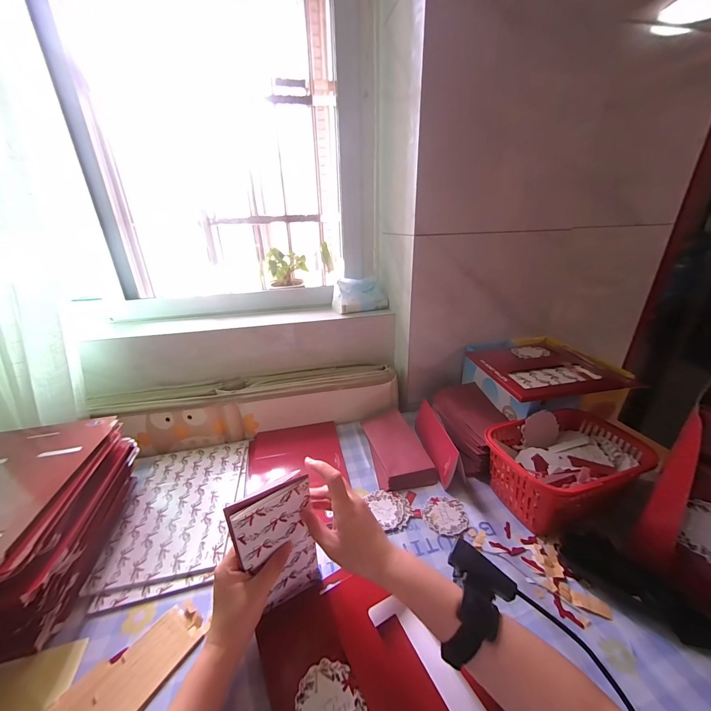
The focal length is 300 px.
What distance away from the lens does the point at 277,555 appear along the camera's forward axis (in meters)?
0.34

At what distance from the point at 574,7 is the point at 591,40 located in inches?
2.61

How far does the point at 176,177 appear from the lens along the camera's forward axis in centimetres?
88.8

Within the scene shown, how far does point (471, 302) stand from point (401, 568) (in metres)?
0.58

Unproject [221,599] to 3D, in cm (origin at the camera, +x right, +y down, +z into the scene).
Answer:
(-13.9, 25.3, 31.3)

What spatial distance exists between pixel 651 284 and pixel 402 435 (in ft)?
3.04

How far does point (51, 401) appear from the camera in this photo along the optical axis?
20.92 inches

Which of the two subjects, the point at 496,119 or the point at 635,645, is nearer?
the point at 635,645

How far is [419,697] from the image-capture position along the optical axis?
0.960 ft

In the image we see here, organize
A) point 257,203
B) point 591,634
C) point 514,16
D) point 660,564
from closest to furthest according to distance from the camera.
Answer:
point 591,634 → point 660,564 → point 514,16 → point 257,203

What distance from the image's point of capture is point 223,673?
285 millimetres

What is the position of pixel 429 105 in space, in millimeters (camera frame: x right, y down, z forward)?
(130, -439, 530)

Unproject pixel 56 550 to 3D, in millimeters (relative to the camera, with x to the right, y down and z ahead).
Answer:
(-339, 221, 342)

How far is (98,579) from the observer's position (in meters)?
0.40

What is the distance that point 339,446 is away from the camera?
64.1 cm

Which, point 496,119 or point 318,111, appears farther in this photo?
point 318,111

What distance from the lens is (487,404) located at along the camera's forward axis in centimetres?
65.9

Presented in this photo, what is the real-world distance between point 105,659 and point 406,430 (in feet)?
1.70

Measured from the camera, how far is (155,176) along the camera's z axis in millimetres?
856

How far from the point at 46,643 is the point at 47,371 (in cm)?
39.1

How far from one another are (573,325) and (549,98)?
2.361ft

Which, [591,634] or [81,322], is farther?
[81,322]

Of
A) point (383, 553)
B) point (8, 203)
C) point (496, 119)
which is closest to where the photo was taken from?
point (383, 553)
